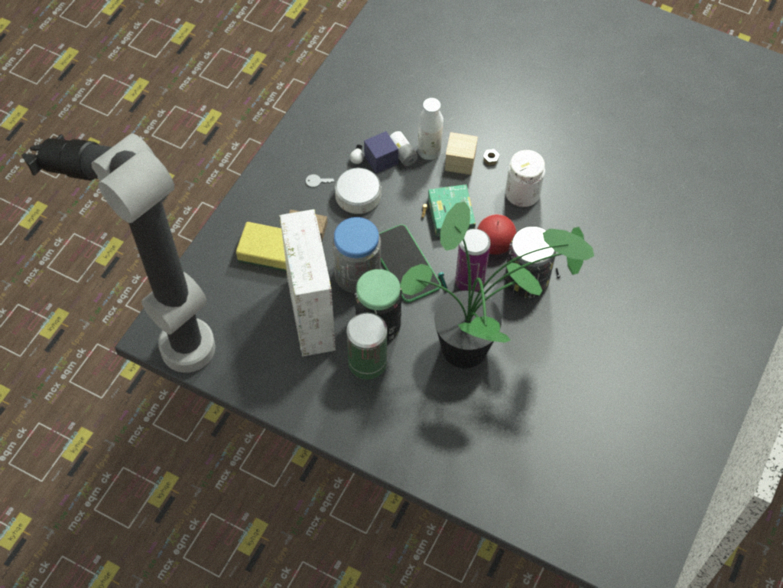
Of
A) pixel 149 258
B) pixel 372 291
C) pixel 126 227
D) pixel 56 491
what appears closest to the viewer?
pixel 149 258

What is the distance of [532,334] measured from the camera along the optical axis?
6.904ft

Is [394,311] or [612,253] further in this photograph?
[612,253]

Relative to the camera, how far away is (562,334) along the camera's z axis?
2105 millimetres

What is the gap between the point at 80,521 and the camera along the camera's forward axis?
2.666m

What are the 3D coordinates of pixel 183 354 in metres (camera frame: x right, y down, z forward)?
(-0.353, 0.103, 2.040)

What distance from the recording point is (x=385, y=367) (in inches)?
80.91

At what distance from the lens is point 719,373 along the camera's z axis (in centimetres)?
206.9

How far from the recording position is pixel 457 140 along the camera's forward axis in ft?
7.403

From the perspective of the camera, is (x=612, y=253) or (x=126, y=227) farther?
(x=126, y=227)

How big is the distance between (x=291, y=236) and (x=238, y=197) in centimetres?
32.9

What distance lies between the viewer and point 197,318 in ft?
6.945

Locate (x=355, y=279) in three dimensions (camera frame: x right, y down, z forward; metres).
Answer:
(-0.063, -0.025, 2.098)

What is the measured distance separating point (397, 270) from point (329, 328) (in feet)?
0.685

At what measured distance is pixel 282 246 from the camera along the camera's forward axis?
2.156 metres

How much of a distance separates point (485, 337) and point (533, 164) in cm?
43.1

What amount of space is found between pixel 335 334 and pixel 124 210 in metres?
0.547
